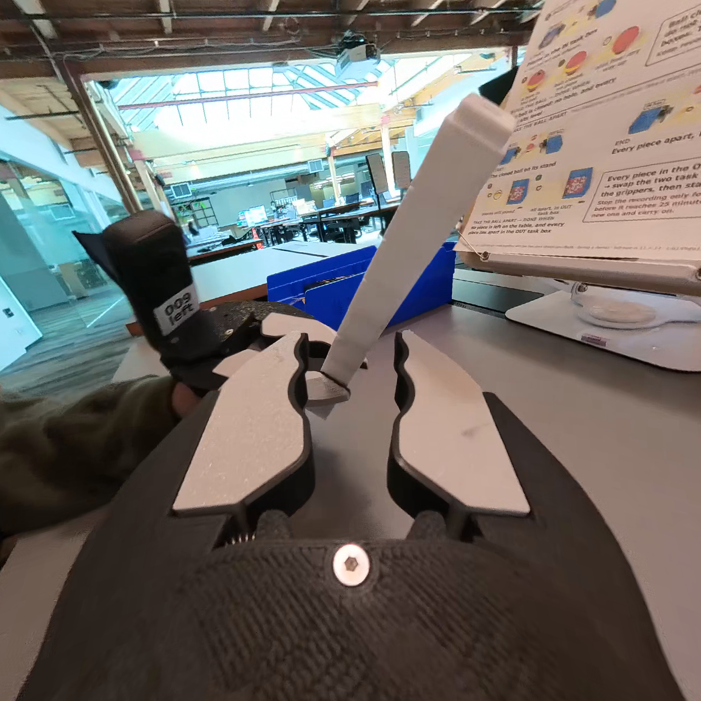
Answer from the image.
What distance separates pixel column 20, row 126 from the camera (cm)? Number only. 442.0
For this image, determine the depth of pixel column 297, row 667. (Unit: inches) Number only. 1.6
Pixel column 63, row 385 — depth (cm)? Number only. 262.4
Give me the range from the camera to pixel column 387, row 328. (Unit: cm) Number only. 50.1
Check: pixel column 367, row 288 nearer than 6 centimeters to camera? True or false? false
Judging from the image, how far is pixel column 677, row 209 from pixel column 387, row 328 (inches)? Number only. 13.2
